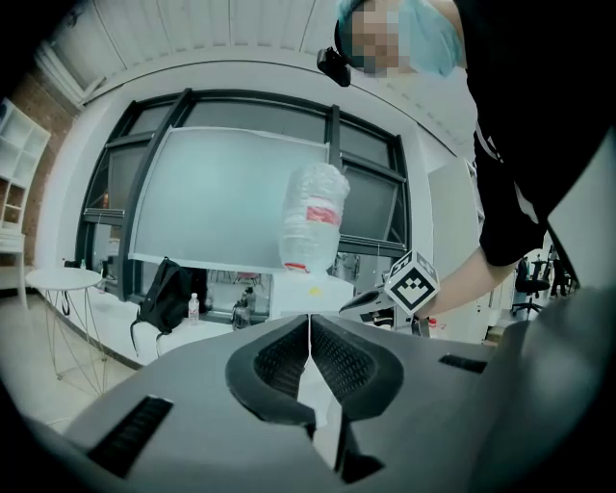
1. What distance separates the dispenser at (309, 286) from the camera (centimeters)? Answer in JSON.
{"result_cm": 51.5}
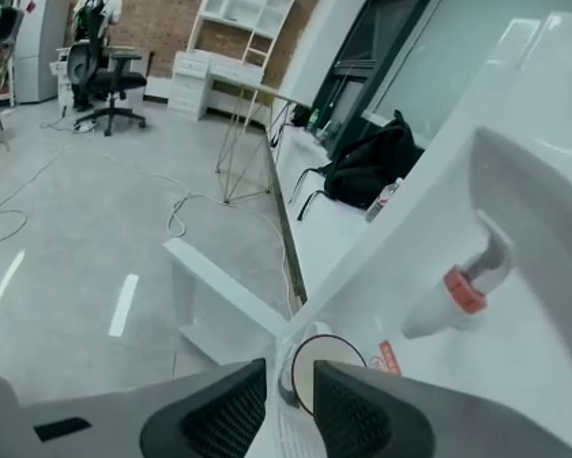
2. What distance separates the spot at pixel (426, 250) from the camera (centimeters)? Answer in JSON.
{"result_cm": 14.8}
